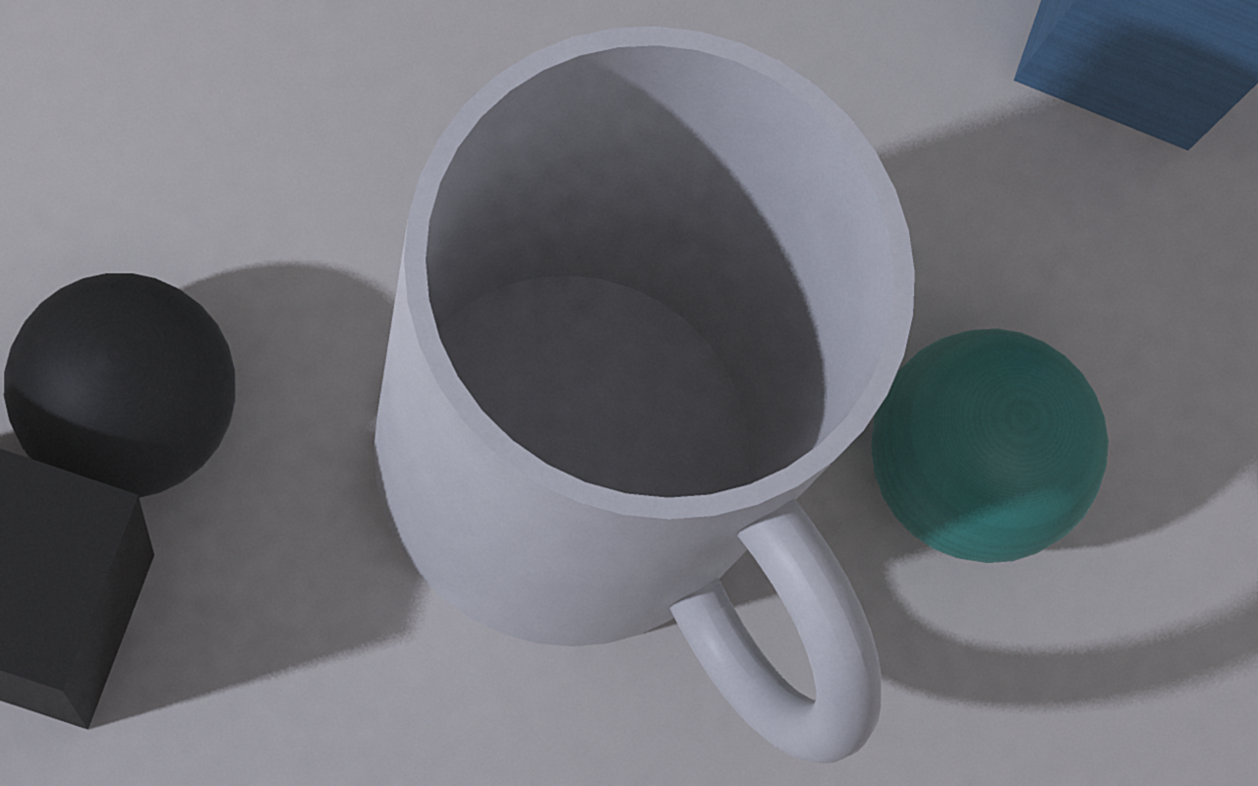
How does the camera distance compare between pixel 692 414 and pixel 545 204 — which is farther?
pixel 692 414

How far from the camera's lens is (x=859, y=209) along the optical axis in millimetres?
353

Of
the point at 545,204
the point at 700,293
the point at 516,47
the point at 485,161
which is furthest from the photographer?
the point at 516,47

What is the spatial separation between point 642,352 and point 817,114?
0.111 metres

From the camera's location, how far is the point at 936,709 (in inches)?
17.49

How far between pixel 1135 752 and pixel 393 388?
0.544 ft

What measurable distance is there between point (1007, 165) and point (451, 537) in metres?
0.151

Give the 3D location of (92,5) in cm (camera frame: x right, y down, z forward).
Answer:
(-10.3, -7.4, 45.6)

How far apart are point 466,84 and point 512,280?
0.043 metres

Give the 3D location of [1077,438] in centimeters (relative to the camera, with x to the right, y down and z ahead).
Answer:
(7.9, 0.8, 41.9)

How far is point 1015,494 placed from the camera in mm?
416

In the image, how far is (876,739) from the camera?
1.448ft

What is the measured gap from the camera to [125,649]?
1.399 ft

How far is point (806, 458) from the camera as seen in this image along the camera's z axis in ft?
1.092

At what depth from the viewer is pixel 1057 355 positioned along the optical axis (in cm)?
42.9

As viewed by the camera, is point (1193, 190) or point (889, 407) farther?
point (1193, 190)

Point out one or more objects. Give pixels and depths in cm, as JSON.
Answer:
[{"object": "ball", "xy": [121, 382], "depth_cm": 39.9}]

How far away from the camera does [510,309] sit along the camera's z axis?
1.471 feet
